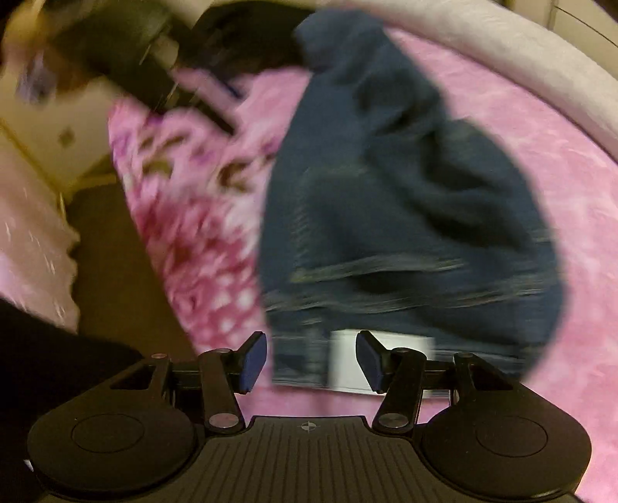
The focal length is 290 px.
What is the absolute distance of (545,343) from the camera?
0.634 ft

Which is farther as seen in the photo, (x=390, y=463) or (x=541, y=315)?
(x=541, y=315)

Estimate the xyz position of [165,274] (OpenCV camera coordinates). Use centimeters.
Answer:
(-14.8, 0.4, 26.4)

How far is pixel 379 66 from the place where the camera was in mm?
348

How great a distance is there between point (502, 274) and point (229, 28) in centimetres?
58.1

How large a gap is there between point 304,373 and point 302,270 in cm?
8.6

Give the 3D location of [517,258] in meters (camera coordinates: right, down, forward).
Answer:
(0.196, -0.012, 0.230)

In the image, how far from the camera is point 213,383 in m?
0.074

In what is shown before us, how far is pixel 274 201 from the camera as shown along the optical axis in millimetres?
286

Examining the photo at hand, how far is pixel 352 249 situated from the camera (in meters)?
0.250

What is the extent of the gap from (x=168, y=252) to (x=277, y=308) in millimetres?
134

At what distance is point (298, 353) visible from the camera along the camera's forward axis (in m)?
0.220

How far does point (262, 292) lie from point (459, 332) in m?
0.169

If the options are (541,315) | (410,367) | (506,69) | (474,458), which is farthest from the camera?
(506,69)

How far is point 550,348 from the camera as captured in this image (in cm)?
19.1

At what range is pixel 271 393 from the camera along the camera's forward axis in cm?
21.0

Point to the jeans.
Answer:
(406, 194)

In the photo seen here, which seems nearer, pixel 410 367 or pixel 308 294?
pixel 410 367

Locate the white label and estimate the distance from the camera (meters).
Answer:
(348,360), 0.214 meters
